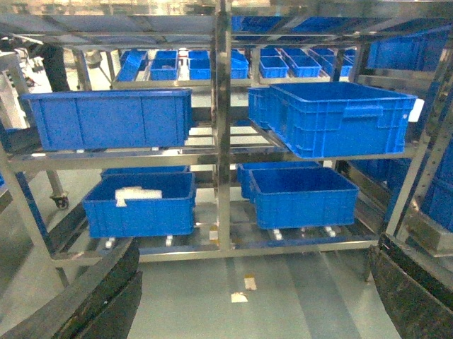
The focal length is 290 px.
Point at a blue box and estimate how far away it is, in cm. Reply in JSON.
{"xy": [294, 198], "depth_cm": 116.8}
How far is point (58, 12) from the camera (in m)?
0.689
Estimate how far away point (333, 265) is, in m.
1.398
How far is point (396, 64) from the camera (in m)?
1.329
